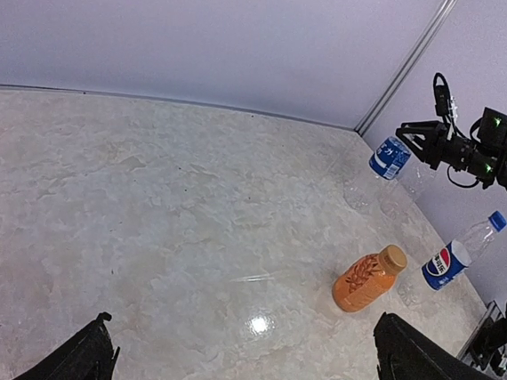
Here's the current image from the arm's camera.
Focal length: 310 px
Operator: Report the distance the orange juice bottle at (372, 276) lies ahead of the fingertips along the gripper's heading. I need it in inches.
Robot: 9.0
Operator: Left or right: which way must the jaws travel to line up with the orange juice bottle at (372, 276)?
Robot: right
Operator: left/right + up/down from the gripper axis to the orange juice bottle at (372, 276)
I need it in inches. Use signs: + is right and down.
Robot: (7.1, 7.7)
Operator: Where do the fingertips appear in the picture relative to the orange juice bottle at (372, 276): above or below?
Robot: below
